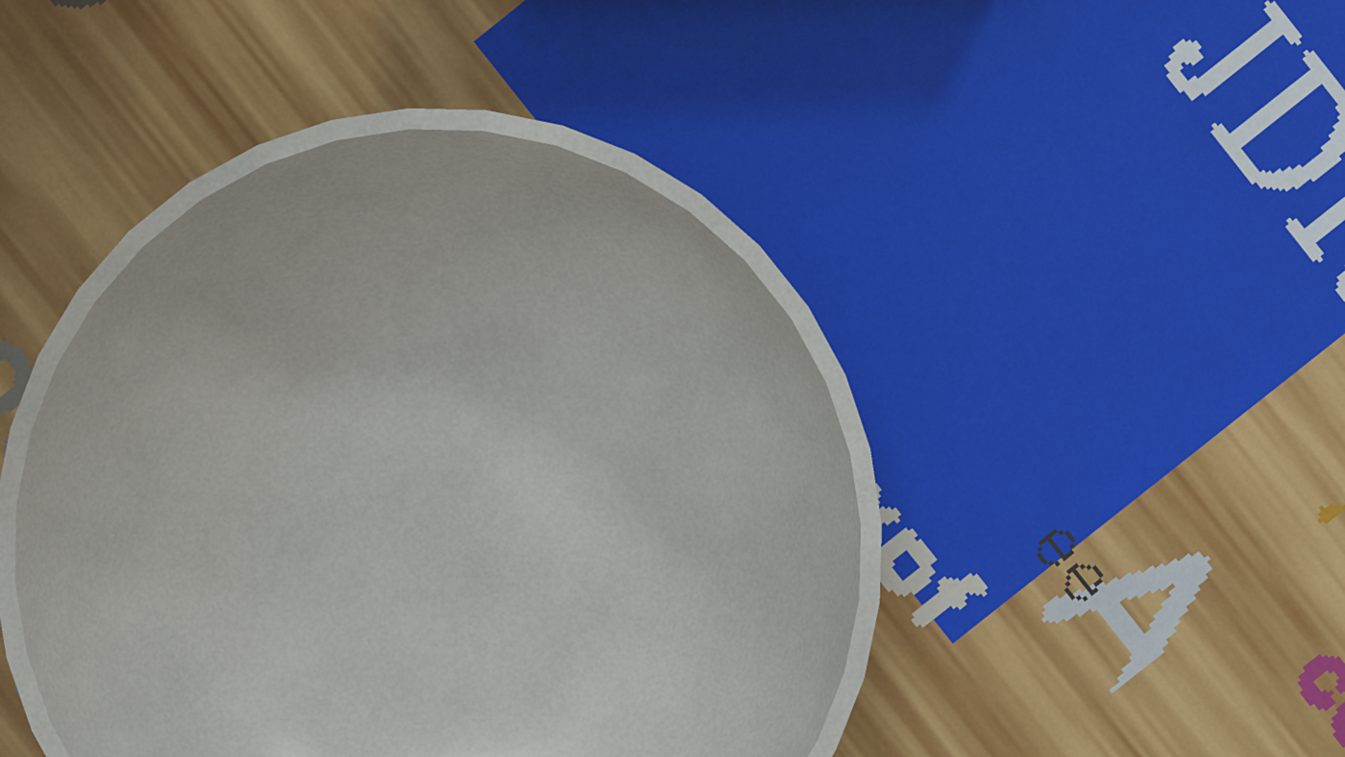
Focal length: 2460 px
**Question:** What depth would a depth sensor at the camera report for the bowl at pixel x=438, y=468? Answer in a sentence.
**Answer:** The camera is separated from the bowl at pixel x=438, y=468 by 38.8 cm.

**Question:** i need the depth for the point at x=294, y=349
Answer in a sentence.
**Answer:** As far as I can tell, the point at x=294, y=349 is 38.5 cm from the camera.

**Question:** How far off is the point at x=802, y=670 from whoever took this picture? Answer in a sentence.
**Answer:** Along the camera's viewing axis, the point at x=802, y=670 is 37.0 cm out.

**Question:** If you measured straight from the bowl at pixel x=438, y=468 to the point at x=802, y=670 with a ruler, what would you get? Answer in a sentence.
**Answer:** A string stretched from the bowl at pixel x=438, y=468 to the point at x=802, y=670 would measure 6.6 cm.

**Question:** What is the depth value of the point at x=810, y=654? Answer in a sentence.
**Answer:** The z-distance from the camera to the point at x=810, y=654 is 36.9 cm.

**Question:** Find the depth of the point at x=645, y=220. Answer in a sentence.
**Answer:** The photo places the point at x=645, y=220 at a depth of 36.7 cm.

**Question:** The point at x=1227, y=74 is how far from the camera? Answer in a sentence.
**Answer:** The point at x=1227, y=74 has a depth from the camera of 39.0 cm.

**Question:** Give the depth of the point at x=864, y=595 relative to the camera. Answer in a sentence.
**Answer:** The distance from the camera to the point at x=864, y=595 is 35.7 cm.

